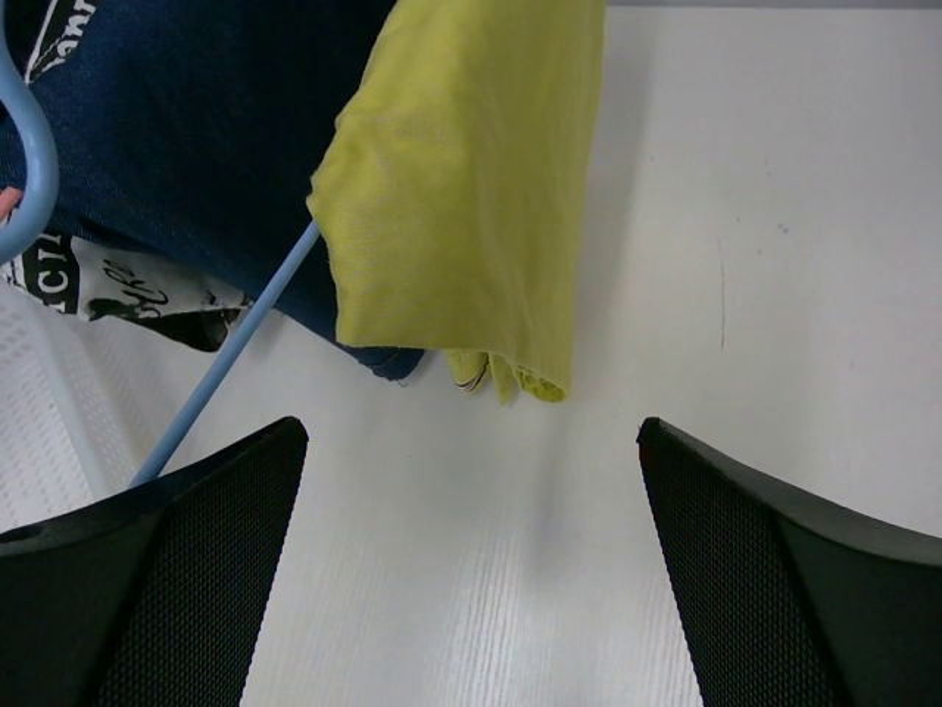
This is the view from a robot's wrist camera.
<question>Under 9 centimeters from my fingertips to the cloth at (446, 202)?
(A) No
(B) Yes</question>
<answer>B</answer>
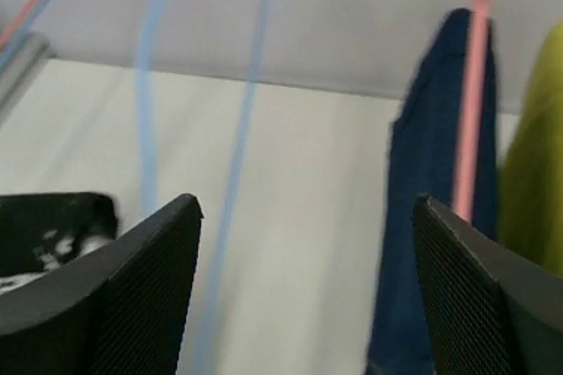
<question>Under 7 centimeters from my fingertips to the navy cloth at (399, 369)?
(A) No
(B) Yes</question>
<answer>A</answer>
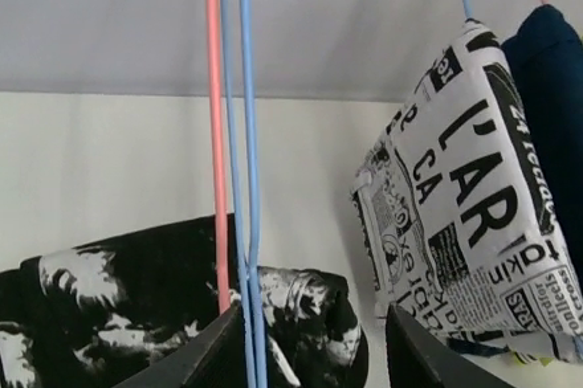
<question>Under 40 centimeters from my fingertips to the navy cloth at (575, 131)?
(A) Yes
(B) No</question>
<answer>A</answer>
